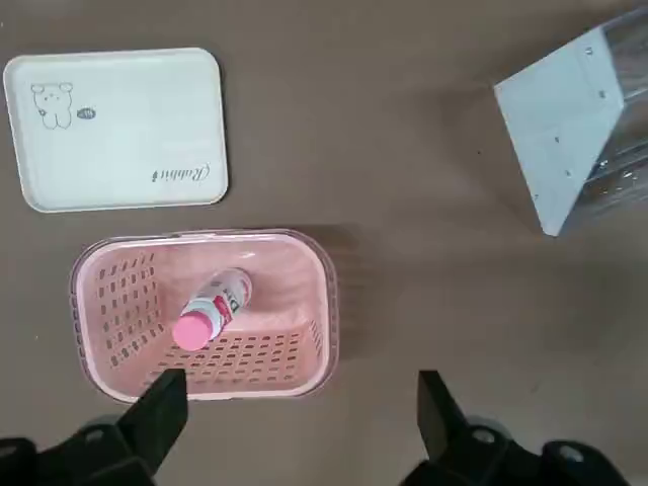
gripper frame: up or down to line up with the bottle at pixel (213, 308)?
down

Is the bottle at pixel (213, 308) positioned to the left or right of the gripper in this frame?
left

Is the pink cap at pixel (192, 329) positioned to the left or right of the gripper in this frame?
left

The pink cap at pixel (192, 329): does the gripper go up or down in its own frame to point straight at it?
down

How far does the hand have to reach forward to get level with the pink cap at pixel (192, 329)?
25.0cm

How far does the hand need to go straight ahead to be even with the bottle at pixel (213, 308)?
28.3cm

